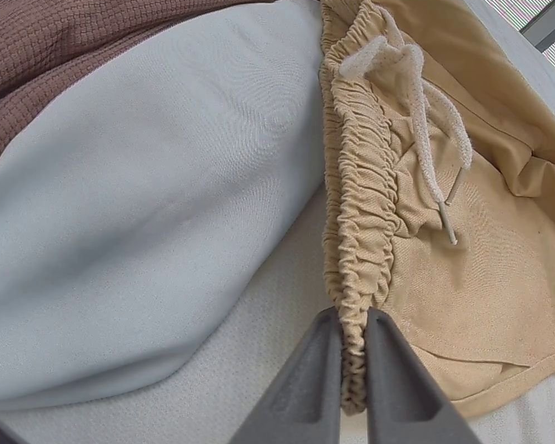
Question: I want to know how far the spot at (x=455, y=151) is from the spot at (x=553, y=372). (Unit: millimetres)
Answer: Close to 182 millimetres.

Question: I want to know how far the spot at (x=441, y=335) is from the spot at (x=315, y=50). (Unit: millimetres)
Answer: Close to 161 millimetres.

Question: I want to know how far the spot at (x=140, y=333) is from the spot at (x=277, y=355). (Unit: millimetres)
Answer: Close to 51 millimetres.

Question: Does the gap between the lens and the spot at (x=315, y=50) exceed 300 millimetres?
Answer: no

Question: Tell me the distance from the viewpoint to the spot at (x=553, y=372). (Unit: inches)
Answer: I'd say 5.5 inches.

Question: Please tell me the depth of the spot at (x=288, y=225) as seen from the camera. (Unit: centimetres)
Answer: I'd estimate 12.9 centimetres.

